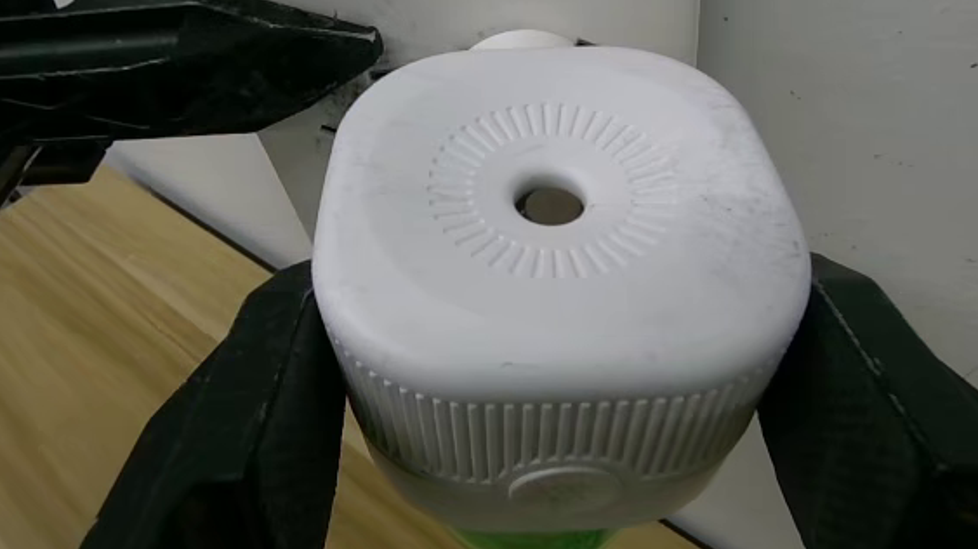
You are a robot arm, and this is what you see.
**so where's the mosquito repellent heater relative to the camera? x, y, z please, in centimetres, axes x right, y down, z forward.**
(0.8, 0.6, 7.3)

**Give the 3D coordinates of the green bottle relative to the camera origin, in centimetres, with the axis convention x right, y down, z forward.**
(0.6, 4.8, 9.2)

